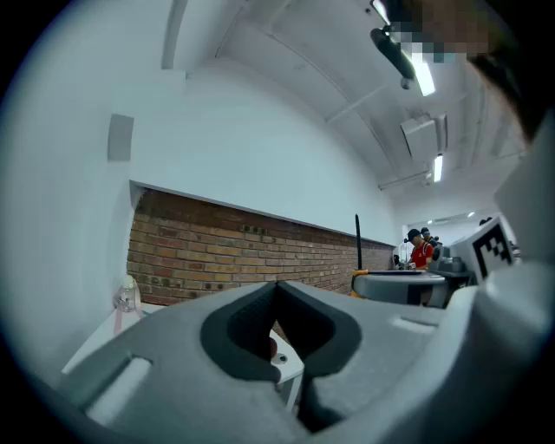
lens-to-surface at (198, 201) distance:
76 centimeters.
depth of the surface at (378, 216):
232 centimeters.
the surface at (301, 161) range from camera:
115 centimeters.
